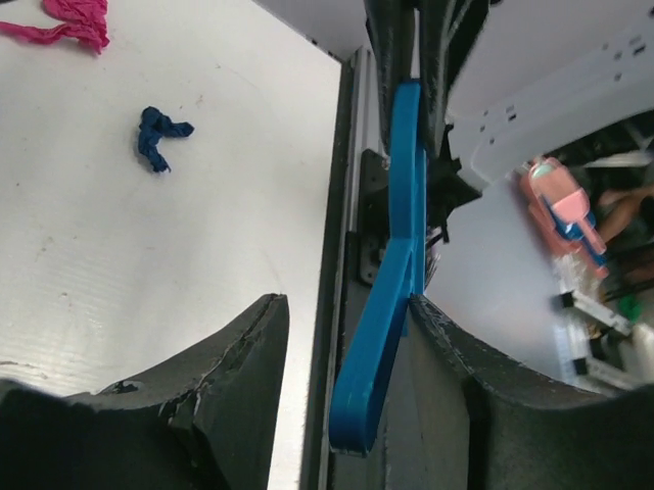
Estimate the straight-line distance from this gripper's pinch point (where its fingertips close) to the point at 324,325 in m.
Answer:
0.32

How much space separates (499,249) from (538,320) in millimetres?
143

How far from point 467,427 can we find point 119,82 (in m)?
0.44

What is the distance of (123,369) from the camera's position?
326mm

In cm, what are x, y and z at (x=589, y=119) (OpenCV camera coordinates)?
(22.3, -10.6, 35.8)

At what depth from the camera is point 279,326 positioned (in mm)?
134

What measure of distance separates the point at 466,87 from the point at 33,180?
25.27 inches

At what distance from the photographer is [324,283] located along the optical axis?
0.48 m

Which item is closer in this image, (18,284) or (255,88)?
(18,284)

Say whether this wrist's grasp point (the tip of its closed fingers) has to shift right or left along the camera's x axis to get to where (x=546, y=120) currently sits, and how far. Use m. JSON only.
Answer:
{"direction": "right", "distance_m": 0.180}

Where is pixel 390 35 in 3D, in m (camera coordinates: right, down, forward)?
(0.024, -0.076, 0.158)

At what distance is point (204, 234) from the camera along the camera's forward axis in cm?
40.8

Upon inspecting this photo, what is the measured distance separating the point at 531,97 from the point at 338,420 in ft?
1.24

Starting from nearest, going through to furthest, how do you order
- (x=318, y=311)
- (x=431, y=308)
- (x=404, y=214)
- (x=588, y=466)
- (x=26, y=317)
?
(x=588, y=466) → (x=431, y=308) → (x=404, y=214) → (x=26, y=317) → (x=318, y=311)

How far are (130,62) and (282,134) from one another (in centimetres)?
16.9

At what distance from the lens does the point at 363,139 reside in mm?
604

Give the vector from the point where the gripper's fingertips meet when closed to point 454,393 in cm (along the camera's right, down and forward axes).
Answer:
(1.2, 0.7, -7.1)

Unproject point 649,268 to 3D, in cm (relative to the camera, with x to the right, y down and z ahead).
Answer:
(210.8, 15.7, 271.4)

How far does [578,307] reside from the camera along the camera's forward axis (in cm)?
81.7

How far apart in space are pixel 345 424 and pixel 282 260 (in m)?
0.35

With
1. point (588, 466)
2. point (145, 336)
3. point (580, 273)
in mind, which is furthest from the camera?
point (580, 273)

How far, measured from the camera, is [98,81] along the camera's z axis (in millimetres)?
398

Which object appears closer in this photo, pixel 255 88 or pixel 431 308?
pixel 431 308

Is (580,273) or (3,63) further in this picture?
(580,273)

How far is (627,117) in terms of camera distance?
345mm

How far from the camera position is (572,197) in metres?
0.86

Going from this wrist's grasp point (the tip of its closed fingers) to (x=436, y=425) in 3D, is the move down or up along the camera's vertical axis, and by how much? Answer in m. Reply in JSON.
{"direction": "down", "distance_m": 0.019}
